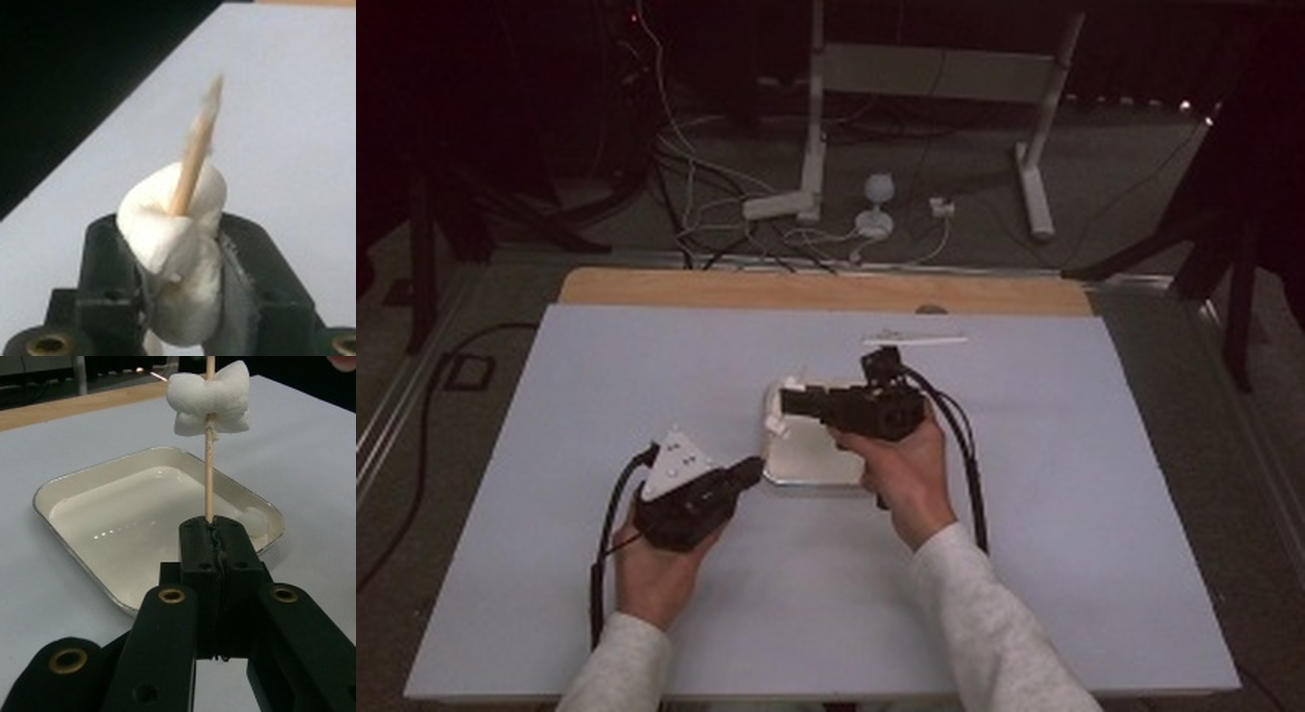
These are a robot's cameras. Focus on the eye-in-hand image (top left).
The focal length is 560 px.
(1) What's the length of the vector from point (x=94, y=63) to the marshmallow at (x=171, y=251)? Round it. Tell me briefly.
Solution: Measured point to point, point (x=94, y=63) and the marshmallow at (x=171, y=251) are 91cm apart.
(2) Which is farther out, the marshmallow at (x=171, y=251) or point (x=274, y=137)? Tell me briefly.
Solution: Given the marshmallow at (x=171, y=251) and point (x=274, y=137), the farther one from the lens is point (x=274, y=137).
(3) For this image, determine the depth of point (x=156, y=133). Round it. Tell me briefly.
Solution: The range from the camera to point (x=156, y=133) is 44cm.
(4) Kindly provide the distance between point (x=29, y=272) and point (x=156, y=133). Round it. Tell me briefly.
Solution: The direct distance between point (x=29, y=272) and point (x=156, y=133) works out to 14cm.
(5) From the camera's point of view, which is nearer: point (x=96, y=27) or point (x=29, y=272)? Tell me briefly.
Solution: Of point (x=96, y=27) and point (x=29, y=272), nearest the camera position is point (x=29, y=272).
